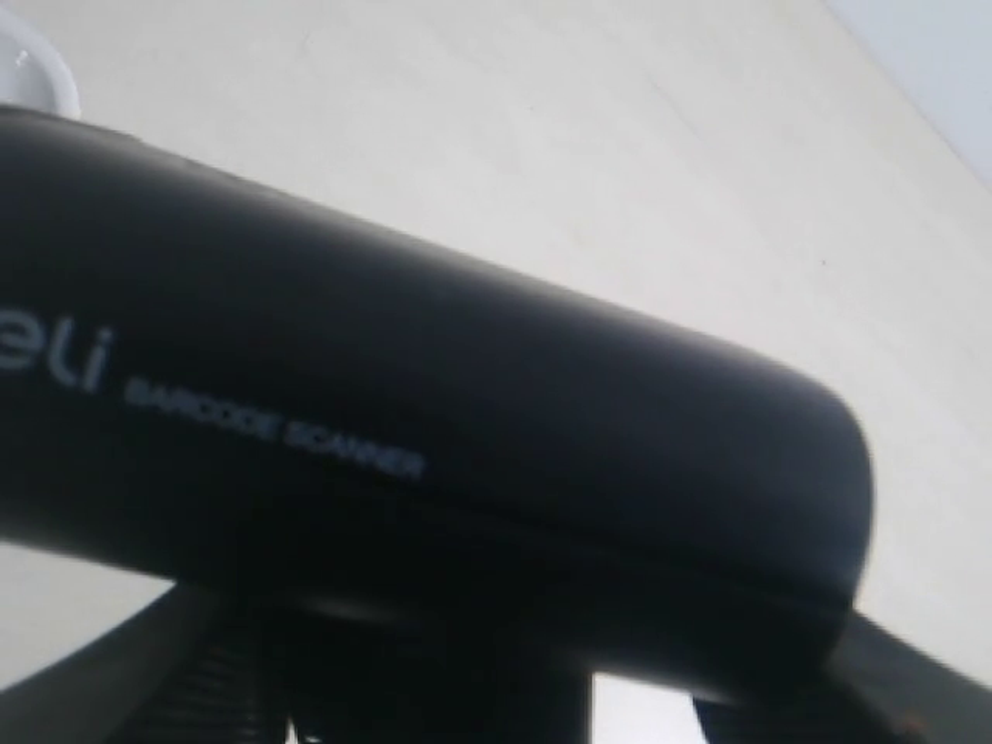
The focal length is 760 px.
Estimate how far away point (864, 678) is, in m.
0.068
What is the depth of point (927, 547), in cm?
40.9
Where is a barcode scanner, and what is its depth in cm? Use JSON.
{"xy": [281, 399], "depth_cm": 5.9}
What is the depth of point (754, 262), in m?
0.388
